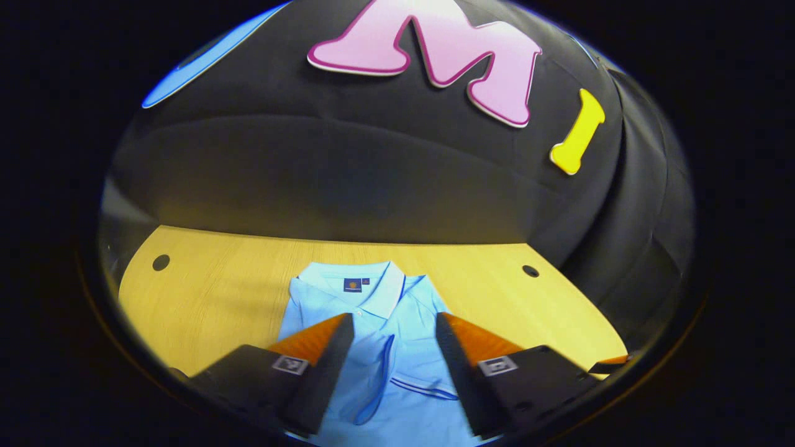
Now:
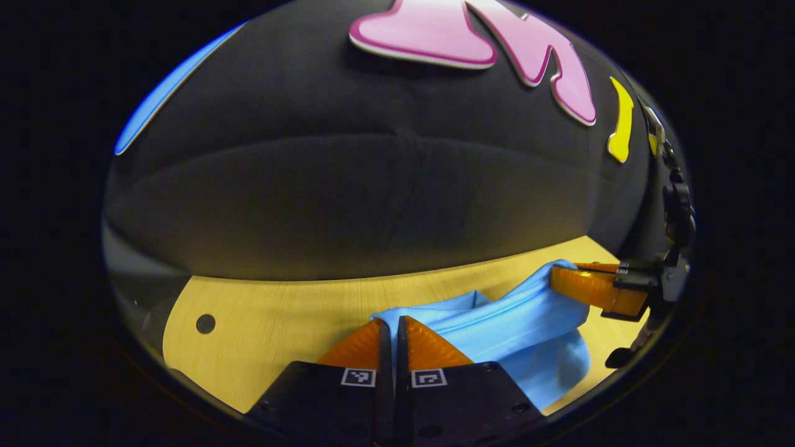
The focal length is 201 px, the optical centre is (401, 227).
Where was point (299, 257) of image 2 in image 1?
[247, 210]
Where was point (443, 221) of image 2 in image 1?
[356, 191]
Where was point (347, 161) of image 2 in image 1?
[288, 136]
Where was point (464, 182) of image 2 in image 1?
[372, 160]
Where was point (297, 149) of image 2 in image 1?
[261, 126]
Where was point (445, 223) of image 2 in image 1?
[358, 194]
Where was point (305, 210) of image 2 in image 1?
[257, 169]
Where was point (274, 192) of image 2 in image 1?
[241, 153]
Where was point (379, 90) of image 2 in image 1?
[315, 91]
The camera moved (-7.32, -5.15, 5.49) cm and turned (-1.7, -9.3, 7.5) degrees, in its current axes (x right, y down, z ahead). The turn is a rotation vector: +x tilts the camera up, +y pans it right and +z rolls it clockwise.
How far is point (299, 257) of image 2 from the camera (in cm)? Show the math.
Match in image 1: (247, 210)
Lens distortion: too large to triangulate
Depth by eye ≈ 22.7 cm
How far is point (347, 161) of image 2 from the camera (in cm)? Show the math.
Match in image 1: (288, 136)
Lens distortion: too large to triangulate
Depth by eye ≈ 14.6 cm
